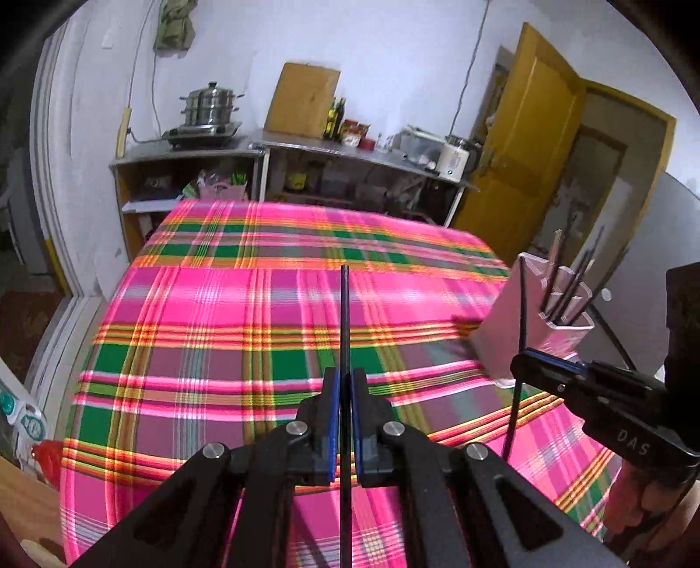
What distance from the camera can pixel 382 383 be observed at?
26.6 cm

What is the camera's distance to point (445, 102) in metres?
1.274

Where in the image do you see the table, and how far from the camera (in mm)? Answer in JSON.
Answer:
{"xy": [219, 350], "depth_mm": 245}

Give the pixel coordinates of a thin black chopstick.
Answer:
(344,315)

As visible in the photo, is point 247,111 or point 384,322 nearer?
point 384,322

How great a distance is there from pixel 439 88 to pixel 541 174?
3.021 ft

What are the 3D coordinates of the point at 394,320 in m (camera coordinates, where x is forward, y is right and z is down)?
(0.339, 0.060, 0.019)

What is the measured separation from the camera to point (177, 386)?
0.203 m

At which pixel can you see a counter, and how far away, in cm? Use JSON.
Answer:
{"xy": [348, 152], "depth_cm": 110.7}

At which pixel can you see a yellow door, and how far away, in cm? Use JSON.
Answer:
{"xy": [525, 144], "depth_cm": 118.0}

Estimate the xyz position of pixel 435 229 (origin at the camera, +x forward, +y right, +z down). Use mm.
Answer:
(644, 228, -196)

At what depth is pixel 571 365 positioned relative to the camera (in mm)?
122

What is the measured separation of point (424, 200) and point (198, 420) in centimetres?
179.1

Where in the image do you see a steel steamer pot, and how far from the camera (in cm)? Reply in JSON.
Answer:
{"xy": [210, 105], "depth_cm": 83.3}

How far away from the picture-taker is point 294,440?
0.074 metres

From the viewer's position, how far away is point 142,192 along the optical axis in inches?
37.35

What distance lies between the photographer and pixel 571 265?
2241 millimetres

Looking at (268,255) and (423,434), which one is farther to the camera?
(268,255)

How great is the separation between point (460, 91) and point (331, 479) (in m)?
1.996

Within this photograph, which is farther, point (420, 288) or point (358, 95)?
point (358, 95)

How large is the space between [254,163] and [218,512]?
4.024 feet

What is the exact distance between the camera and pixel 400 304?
364 millimetres
